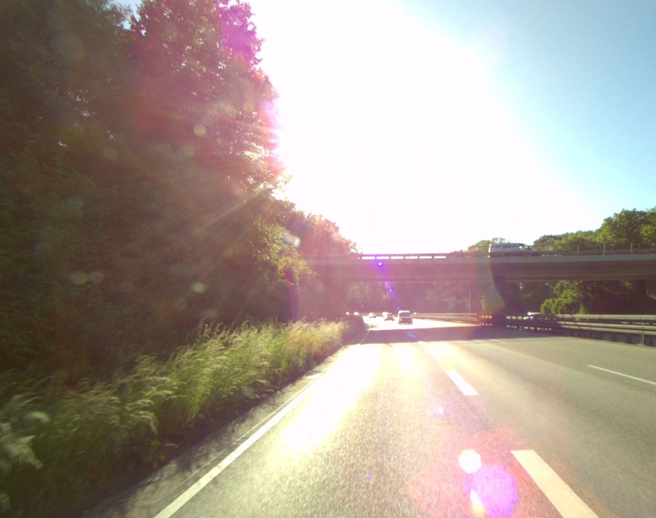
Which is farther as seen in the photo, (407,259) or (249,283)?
(407,259)

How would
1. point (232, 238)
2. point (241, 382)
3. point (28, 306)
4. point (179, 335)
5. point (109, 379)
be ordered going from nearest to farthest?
point (241, 382), point (28, 306), point (109, 379), point (179, 335), point (232, 238)

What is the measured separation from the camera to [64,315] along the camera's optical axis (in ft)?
28.9

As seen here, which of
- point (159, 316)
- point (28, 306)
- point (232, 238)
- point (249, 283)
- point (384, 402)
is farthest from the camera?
point (249, 283)

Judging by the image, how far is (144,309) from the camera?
35.8ft

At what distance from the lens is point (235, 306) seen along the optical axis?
16.3 meters

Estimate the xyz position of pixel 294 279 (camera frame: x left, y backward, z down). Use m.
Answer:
(1.71, -24.84, 1.31)

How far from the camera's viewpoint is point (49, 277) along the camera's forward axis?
28.5 feet

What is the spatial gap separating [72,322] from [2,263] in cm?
153

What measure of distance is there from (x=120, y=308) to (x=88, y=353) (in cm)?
132

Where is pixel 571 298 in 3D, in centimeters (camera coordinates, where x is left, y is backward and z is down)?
(-3528, -5305, 541)

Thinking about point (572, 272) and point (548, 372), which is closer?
point (548, 372)

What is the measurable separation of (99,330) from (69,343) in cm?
63

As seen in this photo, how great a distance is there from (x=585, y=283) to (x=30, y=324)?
185 ft

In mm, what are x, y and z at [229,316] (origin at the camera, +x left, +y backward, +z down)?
(3527, -16176, 2256)

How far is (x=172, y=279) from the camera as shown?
11664mm

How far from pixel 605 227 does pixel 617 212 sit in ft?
7.70

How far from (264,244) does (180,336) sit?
6.60 metres

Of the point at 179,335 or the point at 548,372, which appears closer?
the point at 548,372

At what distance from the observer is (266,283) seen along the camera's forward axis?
19.6 m

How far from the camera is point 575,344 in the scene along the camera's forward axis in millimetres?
15249

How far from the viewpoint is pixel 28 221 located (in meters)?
8.52

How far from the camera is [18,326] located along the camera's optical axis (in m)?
7.66
